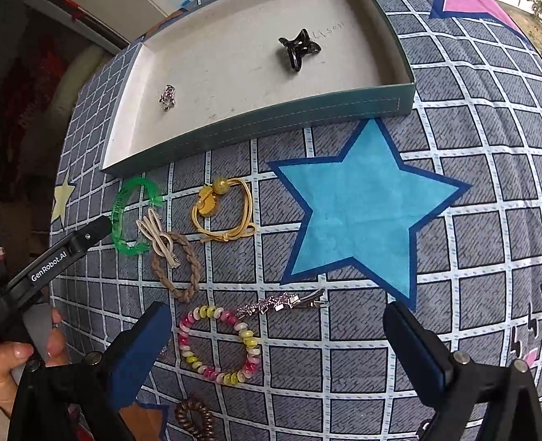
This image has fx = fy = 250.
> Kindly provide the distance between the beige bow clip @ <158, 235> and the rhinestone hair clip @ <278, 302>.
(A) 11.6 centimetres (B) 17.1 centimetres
(A)
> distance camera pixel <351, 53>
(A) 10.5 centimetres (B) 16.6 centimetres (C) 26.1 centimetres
(B)
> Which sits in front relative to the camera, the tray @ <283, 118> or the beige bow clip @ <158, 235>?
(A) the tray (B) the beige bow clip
(A)
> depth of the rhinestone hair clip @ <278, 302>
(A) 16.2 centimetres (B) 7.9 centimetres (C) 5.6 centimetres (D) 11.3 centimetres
(A)
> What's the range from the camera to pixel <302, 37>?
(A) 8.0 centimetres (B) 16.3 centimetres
(B)
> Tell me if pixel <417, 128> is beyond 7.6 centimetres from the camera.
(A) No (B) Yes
(B)
